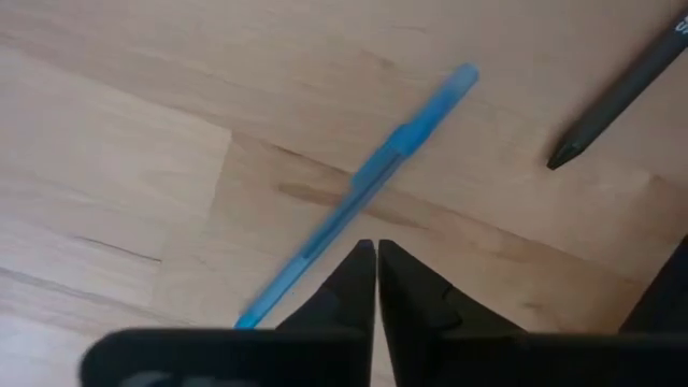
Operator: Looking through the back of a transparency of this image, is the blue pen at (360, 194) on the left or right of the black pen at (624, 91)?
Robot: right
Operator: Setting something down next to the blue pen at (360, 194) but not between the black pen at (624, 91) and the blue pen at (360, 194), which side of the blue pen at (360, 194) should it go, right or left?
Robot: left
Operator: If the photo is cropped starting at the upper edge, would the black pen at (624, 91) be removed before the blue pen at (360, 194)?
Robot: yes
